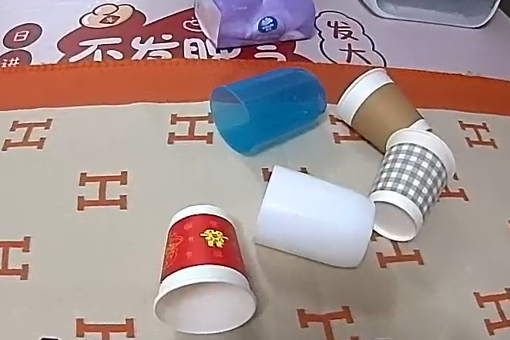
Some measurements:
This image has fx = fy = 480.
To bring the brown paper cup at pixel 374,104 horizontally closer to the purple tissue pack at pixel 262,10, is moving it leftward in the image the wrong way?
no
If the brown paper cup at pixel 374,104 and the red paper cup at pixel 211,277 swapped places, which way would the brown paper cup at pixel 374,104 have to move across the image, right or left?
left
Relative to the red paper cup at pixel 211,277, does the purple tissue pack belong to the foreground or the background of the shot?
the background
